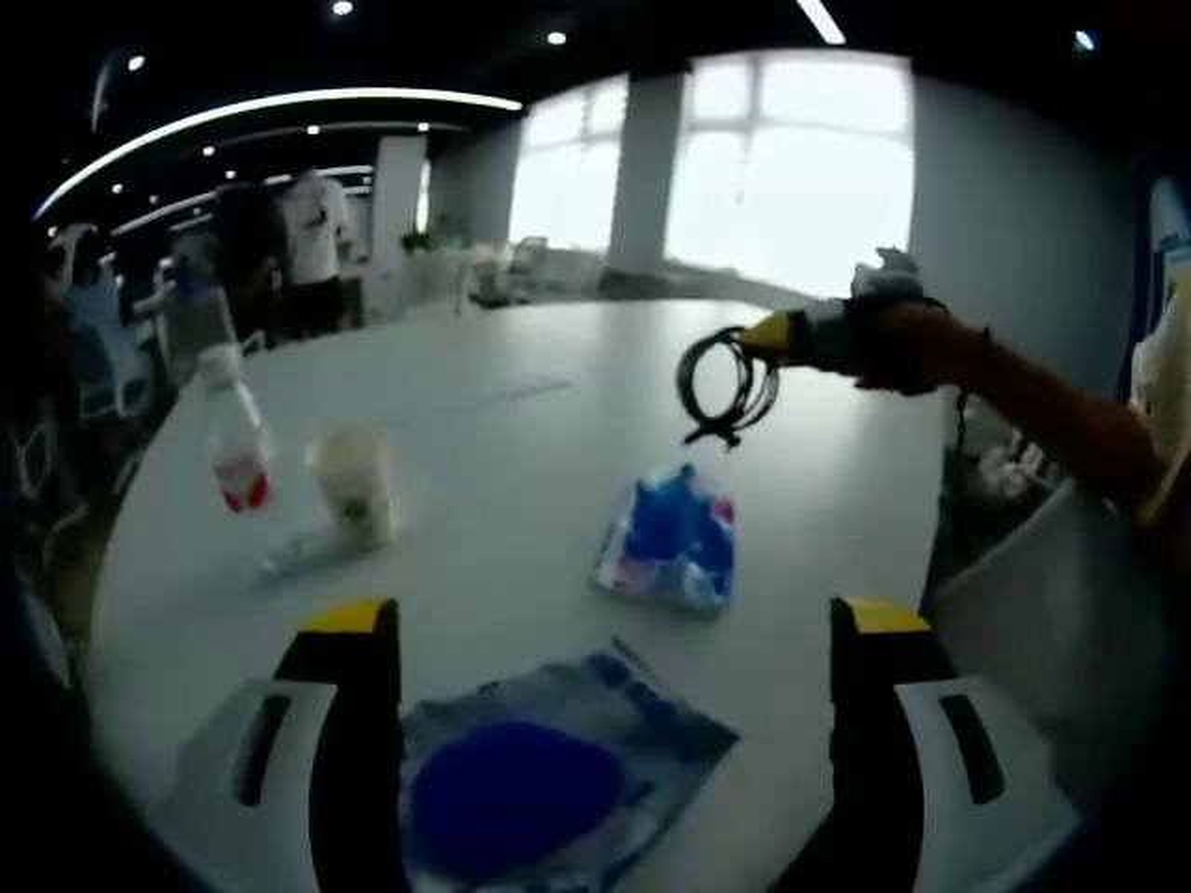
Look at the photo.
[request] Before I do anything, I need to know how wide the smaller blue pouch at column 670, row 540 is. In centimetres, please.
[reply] Around 10.3 centimetres.
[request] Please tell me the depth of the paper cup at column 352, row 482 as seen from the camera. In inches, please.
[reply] Around 9.1 inches.
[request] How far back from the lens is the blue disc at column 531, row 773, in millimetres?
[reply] Around 137 millimetres.
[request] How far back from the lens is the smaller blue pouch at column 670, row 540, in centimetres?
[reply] Around 29.9 centimetres.
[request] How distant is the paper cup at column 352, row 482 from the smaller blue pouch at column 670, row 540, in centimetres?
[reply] Around 24.1 centimetres.
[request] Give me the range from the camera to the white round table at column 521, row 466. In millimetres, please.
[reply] Around 400 millimetres.
